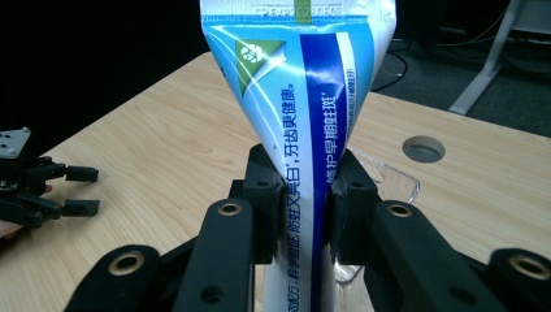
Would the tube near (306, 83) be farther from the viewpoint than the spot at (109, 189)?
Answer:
No.
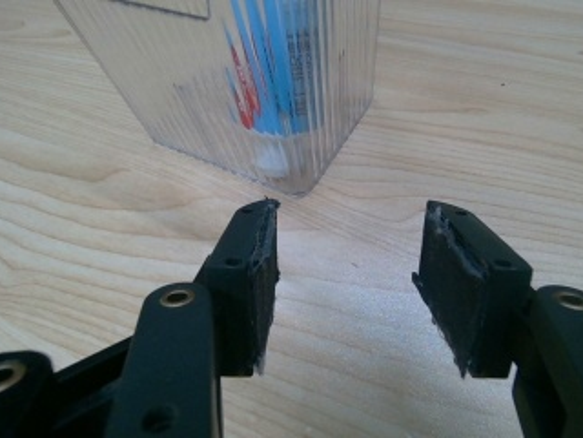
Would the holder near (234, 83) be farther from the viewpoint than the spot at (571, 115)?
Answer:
No.
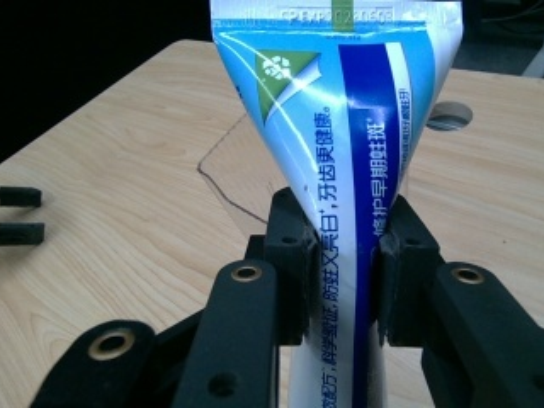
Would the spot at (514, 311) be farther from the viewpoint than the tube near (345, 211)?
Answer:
No.
